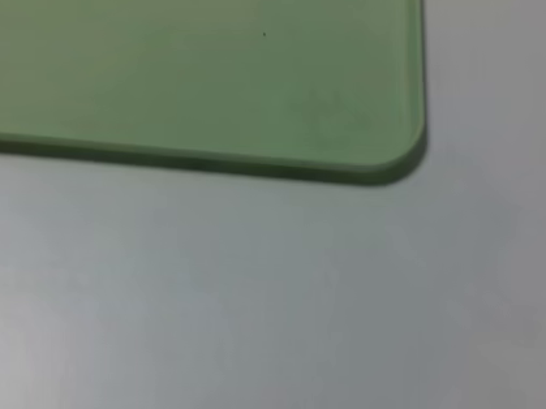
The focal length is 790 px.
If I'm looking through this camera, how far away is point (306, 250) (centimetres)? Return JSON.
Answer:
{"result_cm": 39.0}
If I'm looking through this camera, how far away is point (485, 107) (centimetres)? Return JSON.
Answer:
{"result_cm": 44.1}
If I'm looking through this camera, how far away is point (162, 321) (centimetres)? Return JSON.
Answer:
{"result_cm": 36.6}
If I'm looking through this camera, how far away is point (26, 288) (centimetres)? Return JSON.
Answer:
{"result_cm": 36.7}
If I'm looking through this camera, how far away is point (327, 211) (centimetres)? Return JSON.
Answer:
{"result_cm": 40.1}
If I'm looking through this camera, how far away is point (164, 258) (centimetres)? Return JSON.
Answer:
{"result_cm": 38.1}
